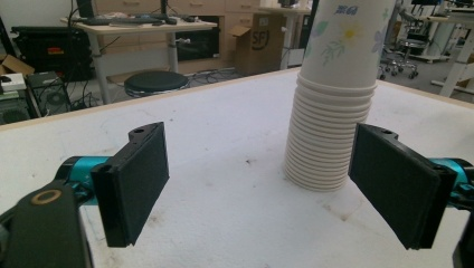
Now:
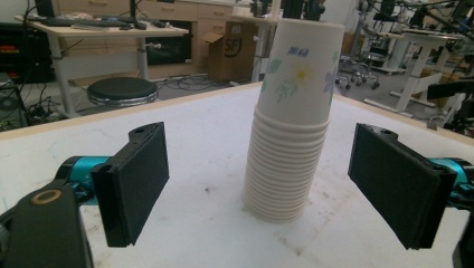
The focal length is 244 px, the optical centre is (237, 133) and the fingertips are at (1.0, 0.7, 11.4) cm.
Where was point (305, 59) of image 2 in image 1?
[354, 17]
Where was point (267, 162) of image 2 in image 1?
[311, 128]
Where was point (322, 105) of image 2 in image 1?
[370, 66]
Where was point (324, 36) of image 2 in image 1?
out of view
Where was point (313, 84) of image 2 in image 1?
[361, 43]
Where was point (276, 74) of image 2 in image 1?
[322, 36]
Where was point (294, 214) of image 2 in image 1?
[339, 183]
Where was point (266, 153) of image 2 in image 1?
[310, 119]
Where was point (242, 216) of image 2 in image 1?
[284, 184]
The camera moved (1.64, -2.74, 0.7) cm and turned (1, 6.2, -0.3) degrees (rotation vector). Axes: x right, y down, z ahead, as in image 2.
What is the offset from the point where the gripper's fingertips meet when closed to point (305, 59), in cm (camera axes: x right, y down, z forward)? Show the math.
Same point in image 1: (354, 17)
Lens distortion: small
Corrected for the turn = (354, 17) rotated by (-1, -6.2, 0.3) degrees = (323, 28)
Shift in y = 28 - 59 = -31 px
Pixels from centre = 28 - 133 = -105 px
Depth = (focal length · move down - pixels from centre · move ahead) / shift = (244 · (-2.74) - (-105) · 0.7) / (-31) = (-668.56 - (-73.5)) / (-31) = -595.06 / (-31) = 19.2 cm
Right of the camera = (x - centre x) · depth / focal length = (305 - 237) · 19.2 / 244 = 5.4 cm
Down from the camera = (y - centre y) · depth / focal length = (59 - 133) · 19.2 / 244 = -5.8 cm
From the fingertips = (right, down, depth) - fingertips = (5.4, -5.8, 19.2) - (1.0, 0.7, 11.4) = (4.4, -6.5, 7.8) cm
Would closing now pinch that exact spot? no
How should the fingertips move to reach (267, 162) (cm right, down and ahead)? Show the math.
Same point in image 1: (311, 128)
Lens distortion: small
Corrected for the turn = (311, 128) rotated by (-1, -6.2, 0.3) degrees = (283, 133)
Shift in y = 133 - 162 = -29 px
Pixels from centre = 133 - 133 = 0 px
Depth = (focal length · move down - pixels from centre · move ahead) / shift = (244 · (-2.74) - 0 · 0.7) / (-29) = (-668.56 - 0) / (-29) = -668.56 / (-29) = 23.1 cm
Right of the camera = (x - centre x) · depth / focal length = (267 - 237) · 23.1 / 244 = 2.8 cm
Down from the camera = (y - centre y) · depth / focal length = (162 - 133) · 23.1 / 244 = 2.7 cm
From the fingertips = (right, down, depth) - fingertips = (2.8, 2.7, 23.1) - (1.0, 0.7, 11.4) = (1.8, 2.0, 11.7) cm
Would closing now pinch that exact spot? no
